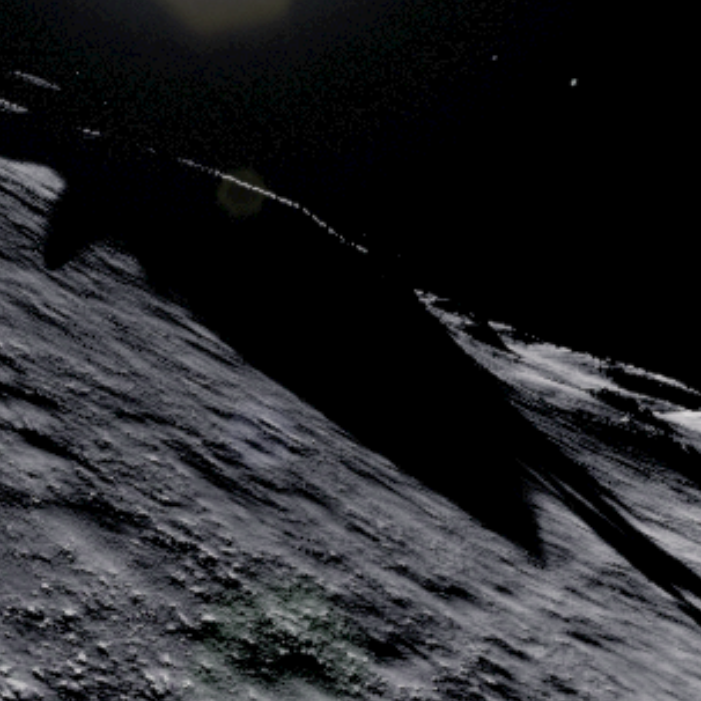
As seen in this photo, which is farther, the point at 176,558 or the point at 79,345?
the point at 79,345

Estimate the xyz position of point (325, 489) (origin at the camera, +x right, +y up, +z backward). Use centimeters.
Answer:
(-44, -198, -1095)

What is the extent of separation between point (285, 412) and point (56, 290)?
471cm

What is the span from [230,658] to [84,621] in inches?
49.0

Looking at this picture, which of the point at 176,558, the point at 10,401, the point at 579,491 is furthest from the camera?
the point at 579,491

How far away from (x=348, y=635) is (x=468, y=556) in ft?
15.6

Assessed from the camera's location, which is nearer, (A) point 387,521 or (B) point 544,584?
(A) point 387,521

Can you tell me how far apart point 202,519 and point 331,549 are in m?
1.90

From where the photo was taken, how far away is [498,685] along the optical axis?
812cm

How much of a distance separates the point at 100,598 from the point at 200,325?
11.3 meters

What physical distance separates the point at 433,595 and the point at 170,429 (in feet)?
12.8

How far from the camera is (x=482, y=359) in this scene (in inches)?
2160

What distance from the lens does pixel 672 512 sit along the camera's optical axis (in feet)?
98.4

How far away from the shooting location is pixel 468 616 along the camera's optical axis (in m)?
9.53

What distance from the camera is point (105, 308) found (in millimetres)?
13336

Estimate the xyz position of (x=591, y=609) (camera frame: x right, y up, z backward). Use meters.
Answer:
(3.62, -3.98, -12.49)

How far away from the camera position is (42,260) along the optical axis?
14.1m

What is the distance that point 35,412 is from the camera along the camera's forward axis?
25.8ft

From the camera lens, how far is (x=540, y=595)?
11.9 metres

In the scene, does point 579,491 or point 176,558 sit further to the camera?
point 579,491

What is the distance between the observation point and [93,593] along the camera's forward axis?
563 centimetres

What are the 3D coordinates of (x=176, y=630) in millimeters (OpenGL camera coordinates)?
(-1394, -2182, -5843)

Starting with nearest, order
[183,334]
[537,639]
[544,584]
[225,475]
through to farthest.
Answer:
[225,475] → [537,639] → [544,584] → [183,334]
